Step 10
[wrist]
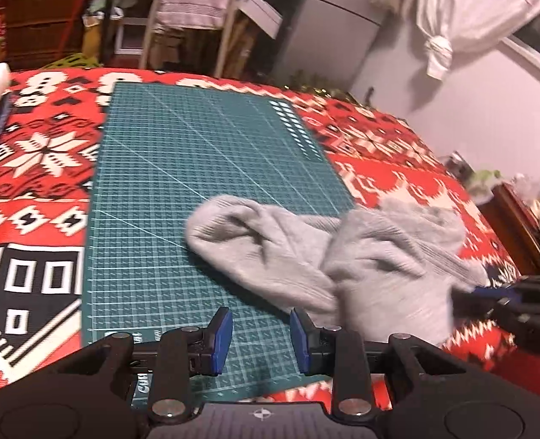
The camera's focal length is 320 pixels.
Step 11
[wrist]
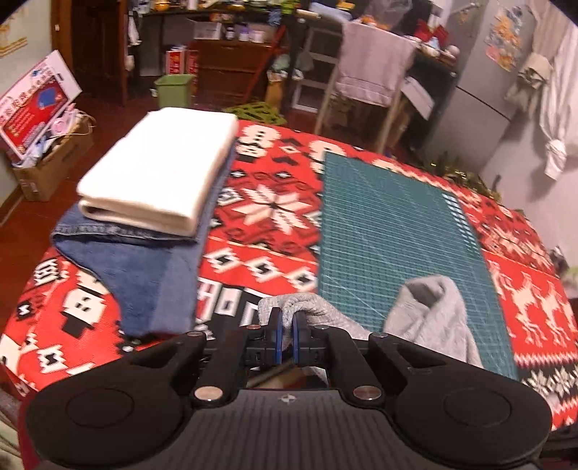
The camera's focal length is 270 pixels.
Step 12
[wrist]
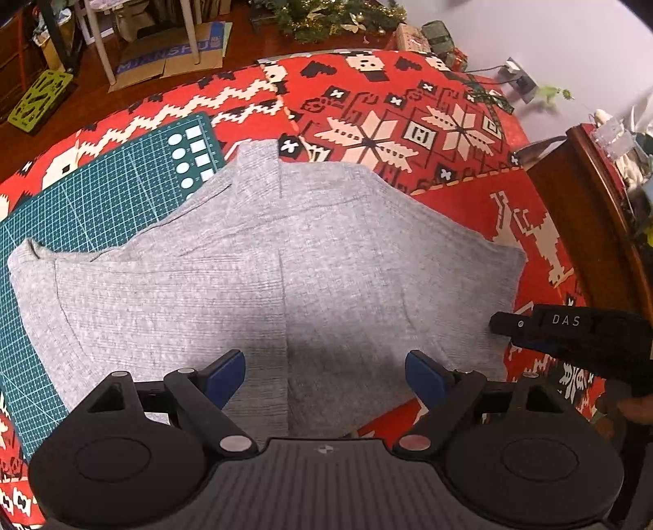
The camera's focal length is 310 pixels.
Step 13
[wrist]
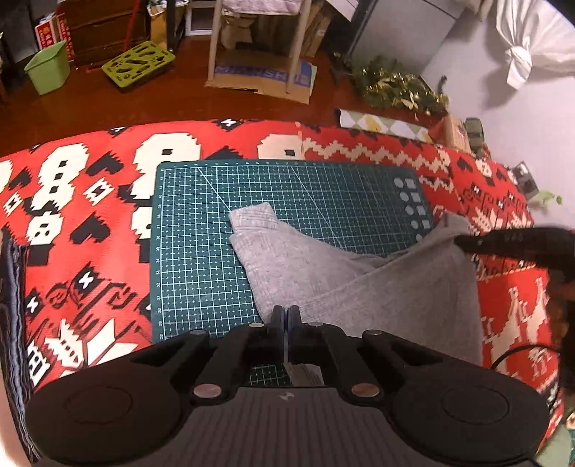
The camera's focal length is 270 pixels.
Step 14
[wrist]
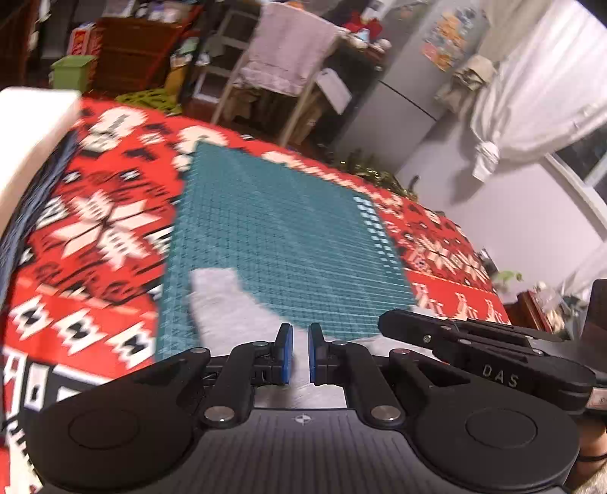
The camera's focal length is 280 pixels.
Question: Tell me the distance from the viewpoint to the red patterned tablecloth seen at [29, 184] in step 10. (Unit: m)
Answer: about 0.243 m

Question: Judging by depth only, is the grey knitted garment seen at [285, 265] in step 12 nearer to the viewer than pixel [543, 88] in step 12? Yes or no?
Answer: yes

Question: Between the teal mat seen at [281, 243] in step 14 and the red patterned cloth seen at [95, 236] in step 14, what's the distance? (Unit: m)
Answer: about 0.186 m

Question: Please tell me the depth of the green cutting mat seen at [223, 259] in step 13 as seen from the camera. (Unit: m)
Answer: about 0.212 m

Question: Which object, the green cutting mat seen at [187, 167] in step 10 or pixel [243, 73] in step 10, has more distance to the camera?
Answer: pixel [243, 73] in step 10

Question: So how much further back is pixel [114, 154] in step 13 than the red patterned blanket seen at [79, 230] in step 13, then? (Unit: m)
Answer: about 0.035 m

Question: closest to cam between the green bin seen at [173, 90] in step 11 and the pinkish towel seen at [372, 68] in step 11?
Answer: the pinkish towel

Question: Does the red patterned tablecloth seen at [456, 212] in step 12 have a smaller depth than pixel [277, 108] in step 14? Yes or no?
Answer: yes

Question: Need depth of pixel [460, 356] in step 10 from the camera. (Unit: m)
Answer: about 0.273 m

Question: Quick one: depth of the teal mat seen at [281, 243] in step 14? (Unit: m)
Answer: about 0.297 m

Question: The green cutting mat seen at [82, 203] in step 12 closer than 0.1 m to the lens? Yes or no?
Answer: no

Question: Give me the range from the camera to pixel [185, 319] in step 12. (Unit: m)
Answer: about 0.194 m

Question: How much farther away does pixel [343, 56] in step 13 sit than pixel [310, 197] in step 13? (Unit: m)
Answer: about 0.924 m

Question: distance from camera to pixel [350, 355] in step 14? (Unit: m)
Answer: about 0.092 m

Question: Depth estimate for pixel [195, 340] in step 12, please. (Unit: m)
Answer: about 0.192 m

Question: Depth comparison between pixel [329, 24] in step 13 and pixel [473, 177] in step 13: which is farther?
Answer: pixel [329, 24] in step 13

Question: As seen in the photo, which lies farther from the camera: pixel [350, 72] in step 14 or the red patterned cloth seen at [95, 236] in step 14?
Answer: pixel [350, 72] in step 14

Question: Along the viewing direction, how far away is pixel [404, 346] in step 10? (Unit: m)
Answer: about 0.085 m

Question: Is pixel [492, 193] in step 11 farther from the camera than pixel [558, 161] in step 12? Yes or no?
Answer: yes

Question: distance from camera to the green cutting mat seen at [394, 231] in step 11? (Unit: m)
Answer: about 0.368 m

